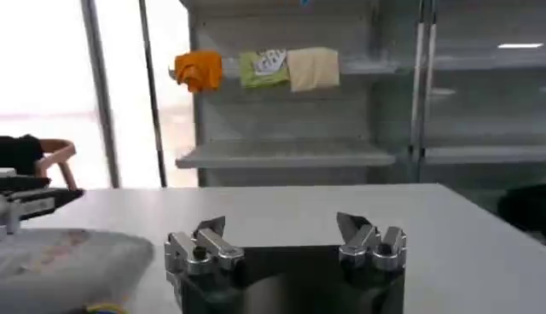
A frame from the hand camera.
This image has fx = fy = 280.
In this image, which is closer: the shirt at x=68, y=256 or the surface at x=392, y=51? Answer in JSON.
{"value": "shirt at x=68, y=256"}
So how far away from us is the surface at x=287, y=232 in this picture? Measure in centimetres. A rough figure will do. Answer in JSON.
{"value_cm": 42}
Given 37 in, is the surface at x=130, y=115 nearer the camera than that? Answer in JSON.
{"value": false}
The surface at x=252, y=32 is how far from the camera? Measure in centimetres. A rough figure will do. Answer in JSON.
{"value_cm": 144}
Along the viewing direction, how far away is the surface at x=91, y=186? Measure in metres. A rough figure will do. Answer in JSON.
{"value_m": 1.93}
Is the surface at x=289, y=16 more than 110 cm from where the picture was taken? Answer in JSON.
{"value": true}
